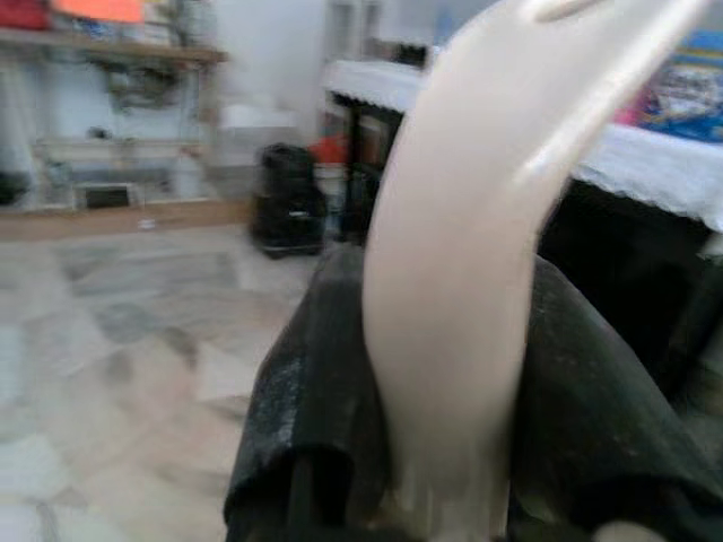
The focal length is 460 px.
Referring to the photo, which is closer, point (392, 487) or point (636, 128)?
point (392, 487)

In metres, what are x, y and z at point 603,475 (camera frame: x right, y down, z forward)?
(0.040, 0.035, 0.076)

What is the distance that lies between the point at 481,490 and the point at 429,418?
0.046ft

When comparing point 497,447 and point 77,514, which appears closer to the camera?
point 497,447

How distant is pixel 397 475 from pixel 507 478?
0.052 feet

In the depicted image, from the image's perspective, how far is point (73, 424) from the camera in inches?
38.55

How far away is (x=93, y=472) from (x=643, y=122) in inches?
51.71

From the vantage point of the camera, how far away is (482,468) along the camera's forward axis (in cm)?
6.4

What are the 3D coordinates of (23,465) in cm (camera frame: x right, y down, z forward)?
(-65.5, 38.8, 89.0)

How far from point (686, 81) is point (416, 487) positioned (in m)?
1.09

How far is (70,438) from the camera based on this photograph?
3.114 feet

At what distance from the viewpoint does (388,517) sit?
0.216 ft

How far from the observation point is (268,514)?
71mm

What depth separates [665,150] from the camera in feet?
2.83

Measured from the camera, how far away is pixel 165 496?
0.87 metres

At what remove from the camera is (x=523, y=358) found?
2.55 inches
